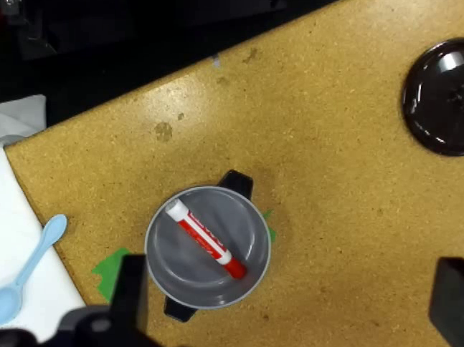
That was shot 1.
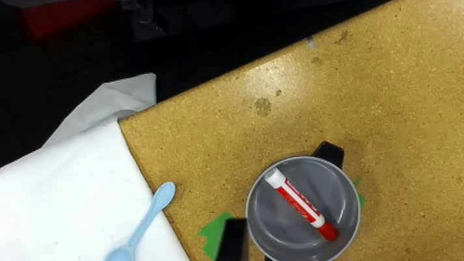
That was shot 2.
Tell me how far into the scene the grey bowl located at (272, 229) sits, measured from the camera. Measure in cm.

Around 57.3 cm

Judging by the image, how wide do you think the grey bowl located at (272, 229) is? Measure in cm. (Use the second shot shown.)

Around 13.3 cm

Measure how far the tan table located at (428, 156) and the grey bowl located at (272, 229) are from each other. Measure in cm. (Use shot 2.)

Around 20.6 cm

